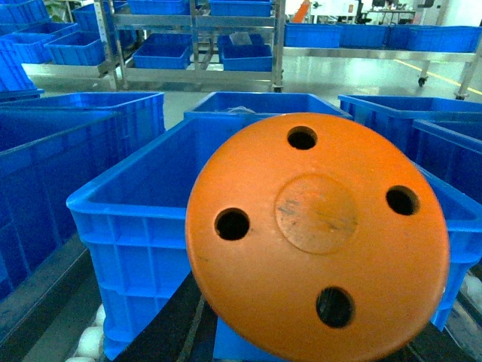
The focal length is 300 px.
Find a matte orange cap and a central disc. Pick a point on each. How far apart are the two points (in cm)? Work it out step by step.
Matte orange cap: at (317, 230), depth ≈ 7.4 cm
Central disc: at (315, 207), depth ≈ 7.6 cm
Offset across the image ≈ 0.6 cm
Depth offset = 7.6 - 7.4 = 0.2 cm
Distance = √(offset across the image² + depth offset²) = √(0.6² + 0.2²) = 0.6 cm
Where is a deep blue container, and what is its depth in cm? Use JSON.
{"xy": [54, 150], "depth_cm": 42.8}
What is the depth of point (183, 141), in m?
0.536
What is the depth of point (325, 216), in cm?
7.5
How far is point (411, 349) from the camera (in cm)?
6.9
